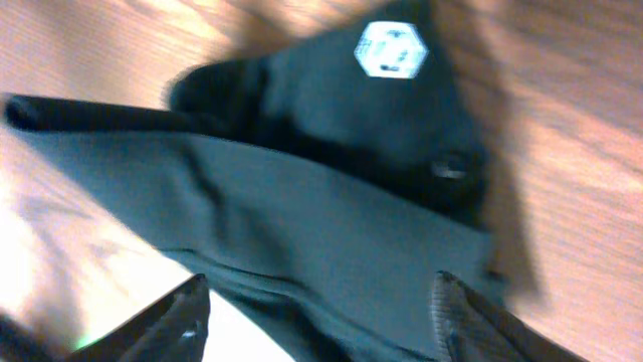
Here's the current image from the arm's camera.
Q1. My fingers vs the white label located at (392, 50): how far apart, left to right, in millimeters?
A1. right 35 mm

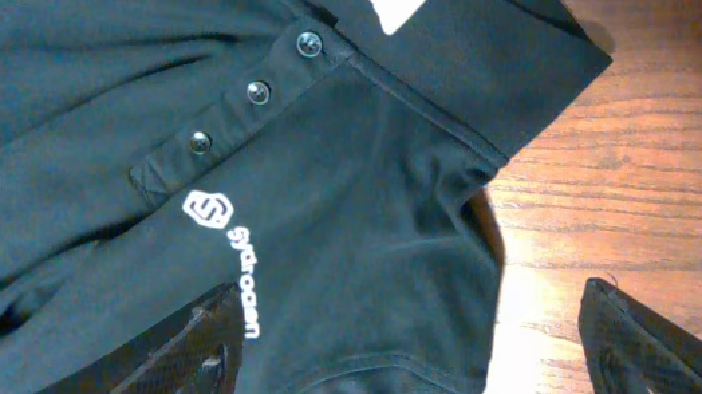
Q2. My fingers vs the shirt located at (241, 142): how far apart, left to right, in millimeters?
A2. left 86 mm

